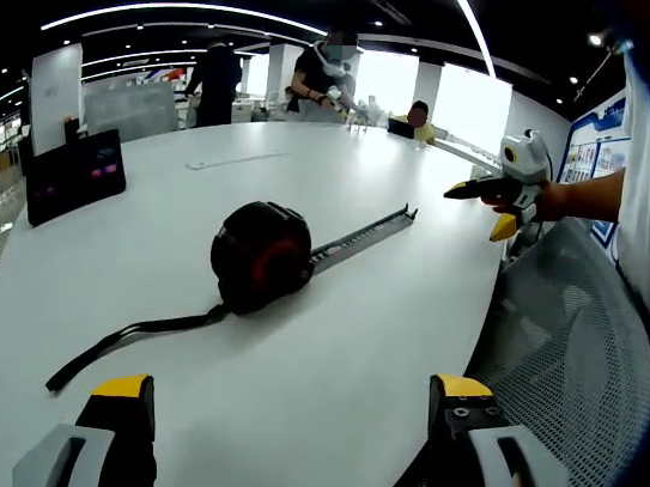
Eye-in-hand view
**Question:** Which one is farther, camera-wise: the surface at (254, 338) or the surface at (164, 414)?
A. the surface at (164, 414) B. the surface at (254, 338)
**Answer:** B

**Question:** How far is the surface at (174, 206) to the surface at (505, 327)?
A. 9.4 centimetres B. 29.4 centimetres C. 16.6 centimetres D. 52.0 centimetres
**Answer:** D

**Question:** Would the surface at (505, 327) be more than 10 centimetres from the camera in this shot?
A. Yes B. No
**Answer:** A

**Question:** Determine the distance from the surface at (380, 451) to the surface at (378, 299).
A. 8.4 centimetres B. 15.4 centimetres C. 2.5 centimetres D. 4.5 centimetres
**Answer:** B

